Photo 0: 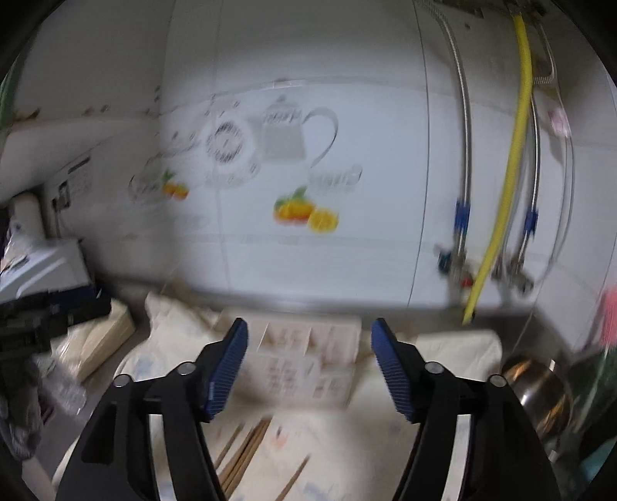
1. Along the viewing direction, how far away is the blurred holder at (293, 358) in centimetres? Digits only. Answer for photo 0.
27.1
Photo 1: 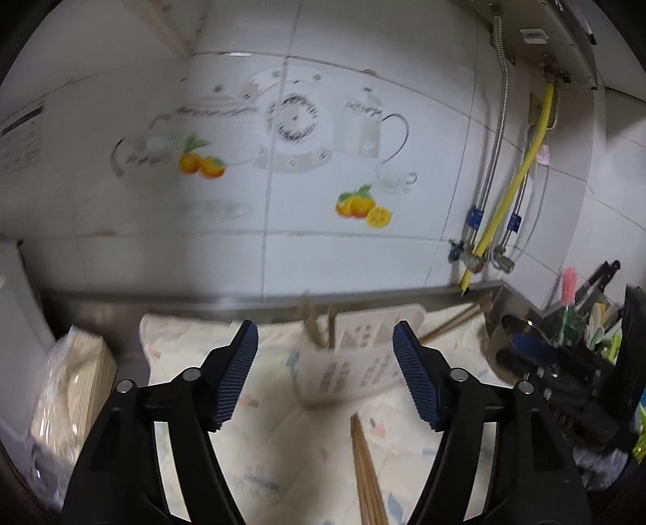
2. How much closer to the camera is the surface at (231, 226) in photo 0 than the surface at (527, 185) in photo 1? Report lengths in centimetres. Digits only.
8.1
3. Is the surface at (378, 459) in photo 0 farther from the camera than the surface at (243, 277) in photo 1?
No.
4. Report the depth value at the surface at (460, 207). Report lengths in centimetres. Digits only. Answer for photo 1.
43.3
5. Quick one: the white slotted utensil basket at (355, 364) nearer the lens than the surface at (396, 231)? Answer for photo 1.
Yes.
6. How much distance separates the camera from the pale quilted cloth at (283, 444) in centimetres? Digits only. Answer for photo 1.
27.2
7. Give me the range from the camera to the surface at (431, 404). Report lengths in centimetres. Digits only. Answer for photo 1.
7.1
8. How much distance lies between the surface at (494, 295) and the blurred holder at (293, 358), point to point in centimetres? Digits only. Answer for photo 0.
39.0
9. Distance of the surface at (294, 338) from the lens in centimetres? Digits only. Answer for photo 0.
33.8
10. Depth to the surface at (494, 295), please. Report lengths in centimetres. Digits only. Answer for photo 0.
35.1
